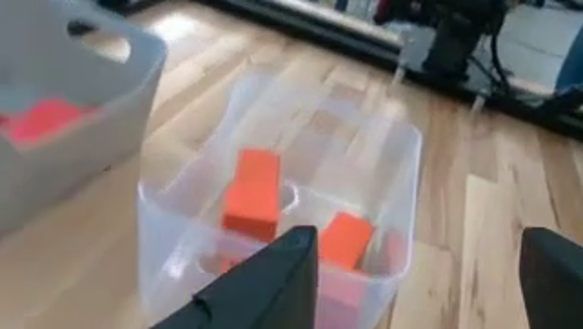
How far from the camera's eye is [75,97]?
49.6 centimetres

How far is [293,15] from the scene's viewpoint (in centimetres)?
80.1

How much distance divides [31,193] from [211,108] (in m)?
0.214

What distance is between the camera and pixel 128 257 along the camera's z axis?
0.368m

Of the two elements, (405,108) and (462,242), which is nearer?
(462,242)

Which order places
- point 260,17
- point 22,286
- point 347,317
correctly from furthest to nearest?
1. point 260,17
2. point 22,286
3. point 347,317

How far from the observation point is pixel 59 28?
47.9cm

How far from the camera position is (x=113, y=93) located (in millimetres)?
484

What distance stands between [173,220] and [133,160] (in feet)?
0.587

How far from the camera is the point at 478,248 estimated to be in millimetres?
457

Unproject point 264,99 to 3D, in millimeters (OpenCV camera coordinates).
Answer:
(-19, -50, 452)

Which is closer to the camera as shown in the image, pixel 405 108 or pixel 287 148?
pixel 287 148

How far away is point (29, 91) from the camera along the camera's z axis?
0.495 meters

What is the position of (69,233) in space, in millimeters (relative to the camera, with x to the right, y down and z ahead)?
(-130, 41, 374)

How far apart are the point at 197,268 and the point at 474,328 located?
191mm

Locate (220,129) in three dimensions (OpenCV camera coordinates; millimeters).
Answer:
(-51, -26, 457)

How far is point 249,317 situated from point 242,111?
39.3 cm

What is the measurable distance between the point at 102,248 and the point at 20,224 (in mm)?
49

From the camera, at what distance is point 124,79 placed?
47.6 cm

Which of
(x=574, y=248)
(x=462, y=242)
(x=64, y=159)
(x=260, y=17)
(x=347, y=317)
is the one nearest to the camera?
(x=574, y=248)

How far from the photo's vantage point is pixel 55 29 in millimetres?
480

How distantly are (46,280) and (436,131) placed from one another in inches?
16.54

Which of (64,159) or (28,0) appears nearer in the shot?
(64,159)
